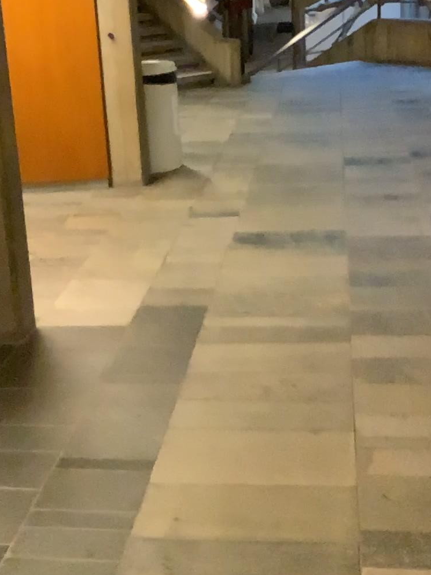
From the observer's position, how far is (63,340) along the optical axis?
12.2 feet

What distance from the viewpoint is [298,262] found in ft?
14.5

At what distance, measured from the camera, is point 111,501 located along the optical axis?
2683 millimetres

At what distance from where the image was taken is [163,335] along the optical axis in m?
3.72

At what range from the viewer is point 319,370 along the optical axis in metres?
3.37

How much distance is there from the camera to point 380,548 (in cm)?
241

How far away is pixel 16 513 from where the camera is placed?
8.67ft

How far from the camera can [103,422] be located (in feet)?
10.2

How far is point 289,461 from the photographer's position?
2827 mm
